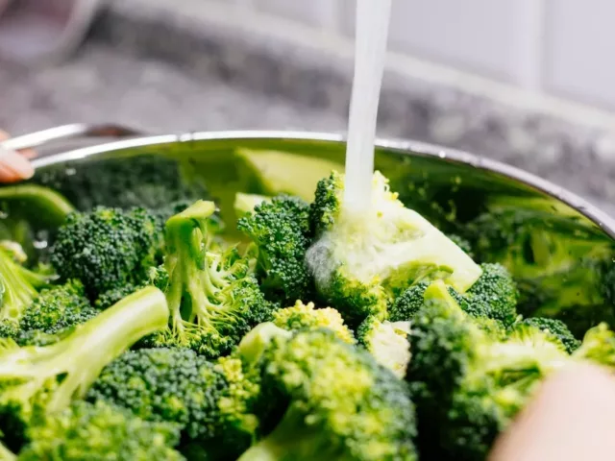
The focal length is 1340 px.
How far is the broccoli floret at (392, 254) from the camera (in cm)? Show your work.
Edges: (306, 266), (481, 267)
Real span ≈ 5.8 cm
Apparent span = sqrt((481 - 306)^2 + (267 - 266)^2) = 175 px
Depth = focal length * real span / apparent span = 1340 * 5.8 / 175 = 44.4 cm
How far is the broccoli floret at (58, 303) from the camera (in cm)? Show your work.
Edges: (19, 325), (87, 297)
Real span ≈ 2.4 cm
Apparent span = sqrt((87 - 19)^2 + (325 - 297)^2) = 74 px
Depth = focal length * real span / apparent span = 1340 * 2.4 / 74 = 43.5 cm
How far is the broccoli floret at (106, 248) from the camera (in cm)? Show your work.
Edges: (50, 252), (156, 252)
Real span ≈ 3.7 cm
Apparent span = 156 - 50 = 106 px
Depth = focal length * real span / apparent span = 1340 * 3.7 / 106 = 46.8 cm
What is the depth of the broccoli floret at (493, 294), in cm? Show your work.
Edges: (490, 263), (490, 318)
Real span ≈ 1.9 cm
Apparent span = 318 - 263 = 55 px
Depth = focal length * real span / apparent span = 1340 * 1.9 / 55 = 46.3 cm
